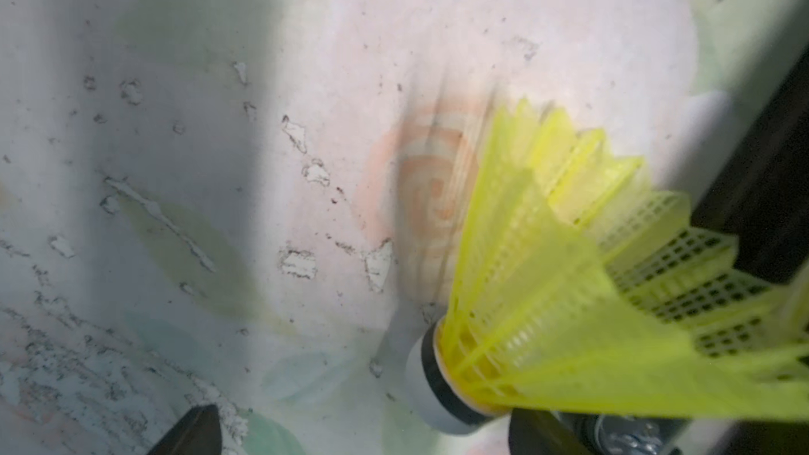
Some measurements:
- whats the distance gripper tips -> the stapler @ (808, 181)
Give it in centimeters. A rough figure will do. Format: JSON
- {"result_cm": 12}
